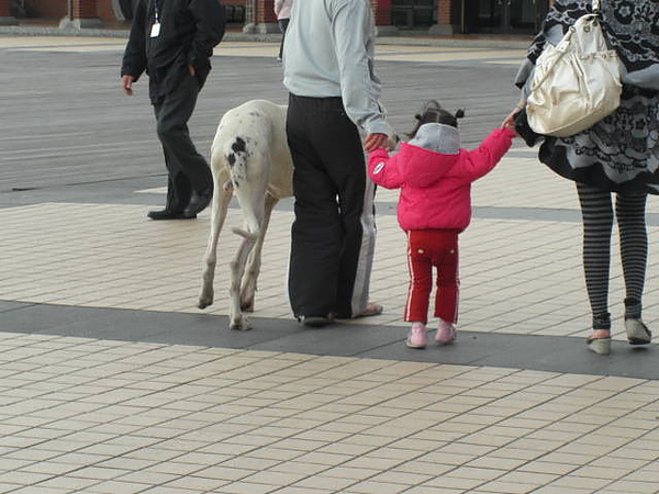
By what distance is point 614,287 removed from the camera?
16140mm

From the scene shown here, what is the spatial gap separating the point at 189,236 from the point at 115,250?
3.93 feet

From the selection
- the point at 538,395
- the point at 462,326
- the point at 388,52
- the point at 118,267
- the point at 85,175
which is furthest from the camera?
the point at 388,52

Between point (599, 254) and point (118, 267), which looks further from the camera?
point (118, 267)

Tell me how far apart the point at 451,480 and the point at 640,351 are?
371 centimetres

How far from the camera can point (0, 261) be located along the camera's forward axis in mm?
17871

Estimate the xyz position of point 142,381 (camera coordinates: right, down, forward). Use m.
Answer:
(-0.84, 0.61, 12.33)

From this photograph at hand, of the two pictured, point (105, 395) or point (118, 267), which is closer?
point (105, 395)

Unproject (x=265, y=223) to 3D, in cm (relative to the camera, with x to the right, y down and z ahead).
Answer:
(-36, -13, 1545)

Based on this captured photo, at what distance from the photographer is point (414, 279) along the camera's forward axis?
44.4ft

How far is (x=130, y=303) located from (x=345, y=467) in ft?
18.5

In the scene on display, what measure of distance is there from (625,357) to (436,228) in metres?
1.12

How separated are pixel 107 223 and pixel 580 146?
8.67m

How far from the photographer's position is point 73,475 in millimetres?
9836

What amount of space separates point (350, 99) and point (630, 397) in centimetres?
264

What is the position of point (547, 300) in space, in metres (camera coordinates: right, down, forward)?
(1.23, 0.30, 15.47)

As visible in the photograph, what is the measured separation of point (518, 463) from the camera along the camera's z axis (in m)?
10.0

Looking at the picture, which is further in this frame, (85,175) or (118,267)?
(85,175)

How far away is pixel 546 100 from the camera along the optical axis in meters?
12.5

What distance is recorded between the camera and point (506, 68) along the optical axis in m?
56.6

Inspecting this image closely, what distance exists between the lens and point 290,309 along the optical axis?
15184 mm

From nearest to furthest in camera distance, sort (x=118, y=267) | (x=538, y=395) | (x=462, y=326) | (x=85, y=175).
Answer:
(x=538, y=395)
(x=462, y=326)
(x=118, y=267)
(x=85, y=175)

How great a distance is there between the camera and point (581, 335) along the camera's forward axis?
1387cm
